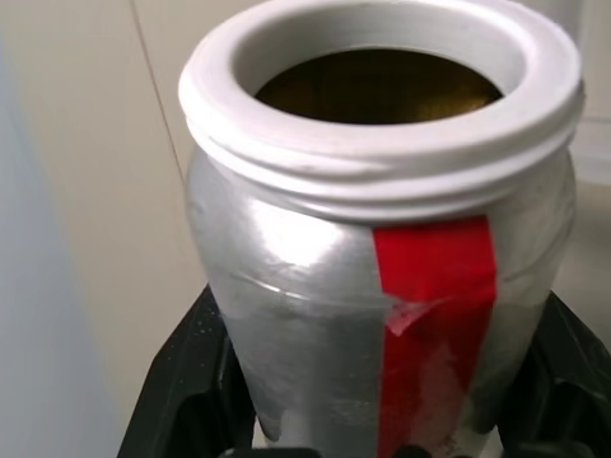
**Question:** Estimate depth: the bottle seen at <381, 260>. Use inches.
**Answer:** Approximately 2.2 inches

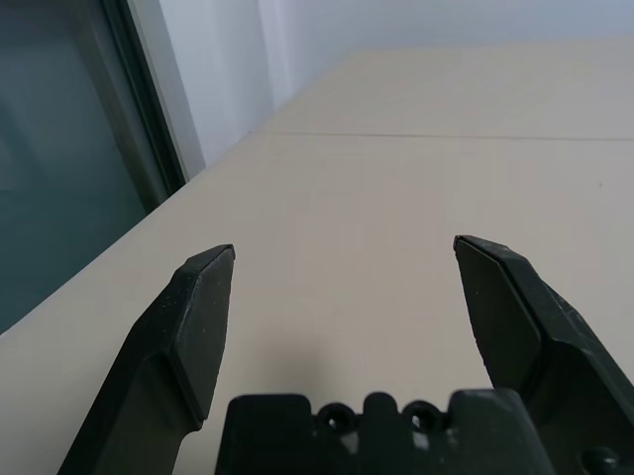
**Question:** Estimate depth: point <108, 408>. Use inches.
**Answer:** Approximately 2.7 inches

